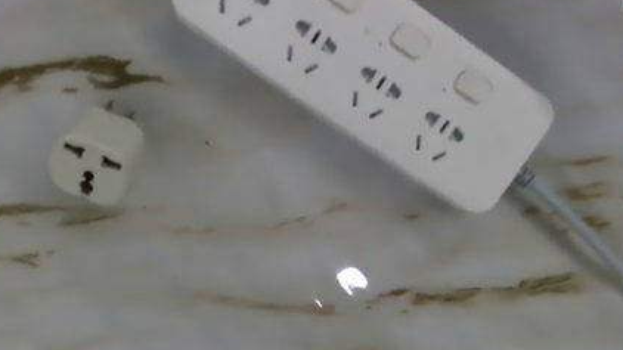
<question>Suppose the robot wants the white plug at <95, 154> to leave its view as fast as possible. Should it rotate the camera left or right?
A) right
B) left</question>
<answer>A</answer>
<question>Using screen coordinates where y increases downward, is the dy needed to move a cursor from the white plug at <95, 154> to the power strip at <341, 42> negative or positive?
A) negative
B) positive</question>
<answer>A</answer>
<question>If pixel rows were numbered from the bottom of the photo upward, which of the power strip at <341, 42> or the white plug at <95, 154> would sit on a higher-numbered row?
A) the white plug
B) the power strip</question>
<answer>B</answer>
<question>If the white plug at <95, 154> and the power strip at <341, 42> are sorted by x with reverse=True, which ends up last, the white plug at <95, 154> or the power strip at <341, 42>?
A) the white plug
B) the power strip</question>
<answer>A</answer>
